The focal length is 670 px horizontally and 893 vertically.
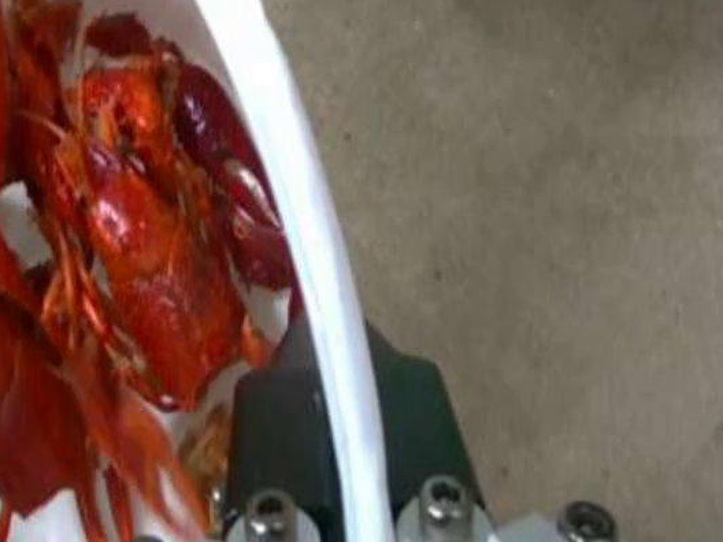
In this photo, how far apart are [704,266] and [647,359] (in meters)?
0.09

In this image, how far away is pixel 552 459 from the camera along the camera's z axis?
2.471 ft

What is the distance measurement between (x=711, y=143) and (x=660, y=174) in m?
0.05

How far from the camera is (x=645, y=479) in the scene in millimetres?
721

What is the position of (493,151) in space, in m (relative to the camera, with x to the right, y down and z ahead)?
(0.143, -0.099, 0.768)

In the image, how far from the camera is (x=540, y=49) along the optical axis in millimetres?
752

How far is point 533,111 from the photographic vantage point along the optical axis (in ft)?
2.48

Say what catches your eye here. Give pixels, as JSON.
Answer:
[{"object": "white container", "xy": [273, 103]}]

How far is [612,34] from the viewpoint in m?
0.73

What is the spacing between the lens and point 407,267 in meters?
0.81

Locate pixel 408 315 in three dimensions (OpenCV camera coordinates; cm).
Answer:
(5.3, 4.0, 80.6)

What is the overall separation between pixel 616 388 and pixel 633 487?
0.08 metres

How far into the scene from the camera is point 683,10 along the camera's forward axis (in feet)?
2.32

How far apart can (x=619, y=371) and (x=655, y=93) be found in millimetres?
213

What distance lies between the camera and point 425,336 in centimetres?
79.8
